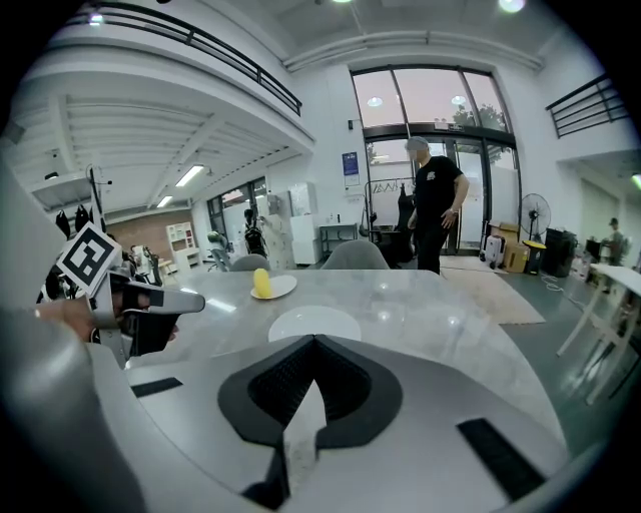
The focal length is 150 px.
Distance of the middle-sized plate at (313, 322) relative to the point at (448, 251)?

3.62 m

I want to know how far the point at (208, 161) is from the camera.

2.59 m

Say the depth of the middle-sized plate at (313, 322).

0.30 m

What's the range from the camera to the point at (291, 268)?

3.44 m

Compute the depth of the point at (211, 353) in camera coordinates.

0.23 m

Relative to the camera, is the point at (201, 237) nearer than the point at (448, 251)?

no

Find the depth of the point at (417, 309).

0.30 m

